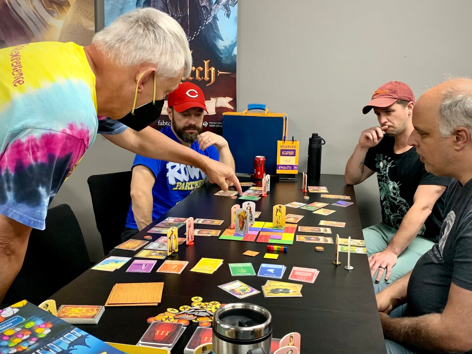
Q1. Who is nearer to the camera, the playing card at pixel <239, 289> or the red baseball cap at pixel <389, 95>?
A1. playing card

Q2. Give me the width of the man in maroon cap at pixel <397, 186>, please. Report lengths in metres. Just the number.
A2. 0.43

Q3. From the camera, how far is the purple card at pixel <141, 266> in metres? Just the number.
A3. 1.81

